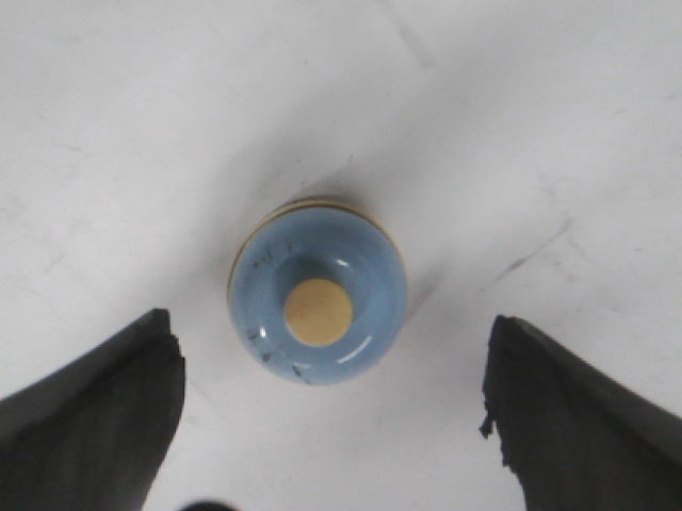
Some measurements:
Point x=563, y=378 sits 0.09 meters from the camera.
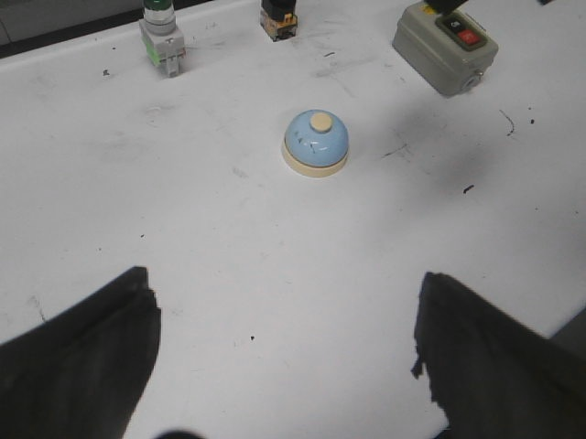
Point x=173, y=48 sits 0.42 meters from the camera.
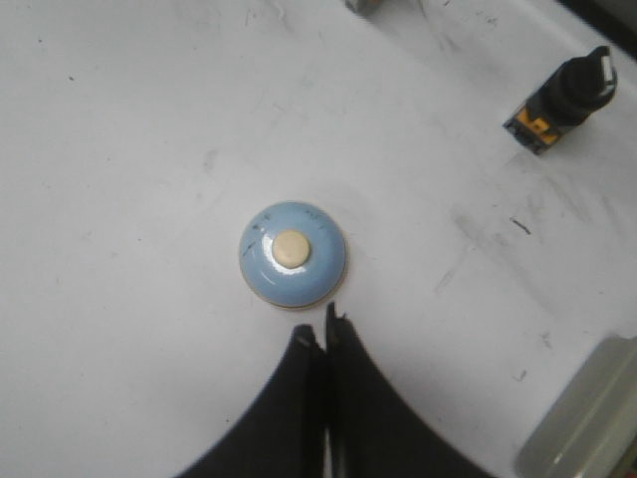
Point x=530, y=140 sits 0.29 meters from the camera.
